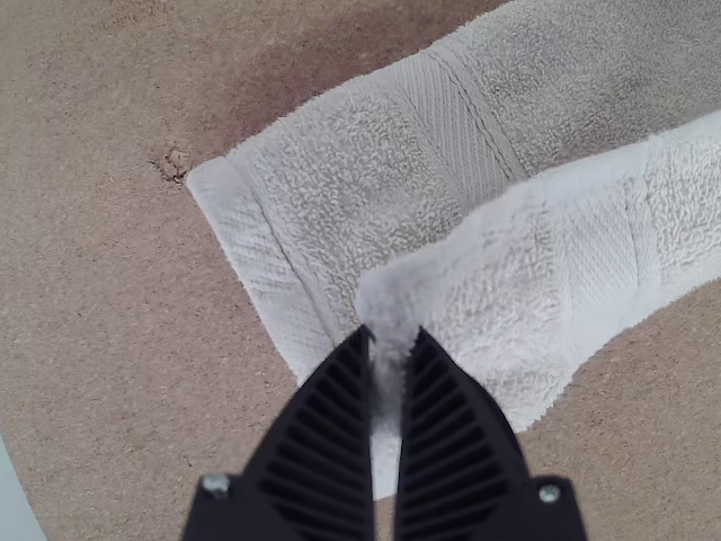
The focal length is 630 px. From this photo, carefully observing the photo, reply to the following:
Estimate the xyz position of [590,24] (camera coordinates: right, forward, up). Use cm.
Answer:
(6.3, 16.9, 8.0)

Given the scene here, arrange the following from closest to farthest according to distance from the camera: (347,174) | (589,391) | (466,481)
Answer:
(466,481) → (347,174) → (589,391)

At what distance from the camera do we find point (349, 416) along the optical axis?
0.353ft

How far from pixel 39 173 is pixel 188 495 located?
5.30 inches

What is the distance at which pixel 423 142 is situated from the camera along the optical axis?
6.54 inches

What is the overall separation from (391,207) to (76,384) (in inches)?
5.28

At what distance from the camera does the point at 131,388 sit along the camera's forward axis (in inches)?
7.83

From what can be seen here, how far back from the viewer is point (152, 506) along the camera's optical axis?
198mm

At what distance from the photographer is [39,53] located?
204 mm

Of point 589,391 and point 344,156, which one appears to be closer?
point 344,156

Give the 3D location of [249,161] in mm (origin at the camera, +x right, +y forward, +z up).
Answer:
(-38, 164, 33)

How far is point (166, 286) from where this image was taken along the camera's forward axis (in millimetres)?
199

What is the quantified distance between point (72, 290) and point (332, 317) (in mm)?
108

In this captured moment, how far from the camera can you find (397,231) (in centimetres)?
16.4

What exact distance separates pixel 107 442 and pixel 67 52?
155 millimetres

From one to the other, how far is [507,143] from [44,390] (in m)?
0.186

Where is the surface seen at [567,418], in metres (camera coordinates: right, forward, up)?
(0.060, 0.197, -0.046)

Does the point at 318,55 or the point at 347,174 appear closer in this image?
the point at 347,174

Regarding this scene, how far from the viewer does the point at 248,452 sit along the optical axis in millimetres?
199

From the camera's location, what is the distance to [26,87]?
8.02 inches

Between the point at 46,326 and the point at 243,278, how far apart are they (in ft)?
0.322

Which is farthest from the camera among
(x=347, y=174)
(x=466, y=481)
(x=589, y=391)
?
(x=589, y=391)

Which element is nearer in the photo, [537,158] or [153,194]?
[537,158]
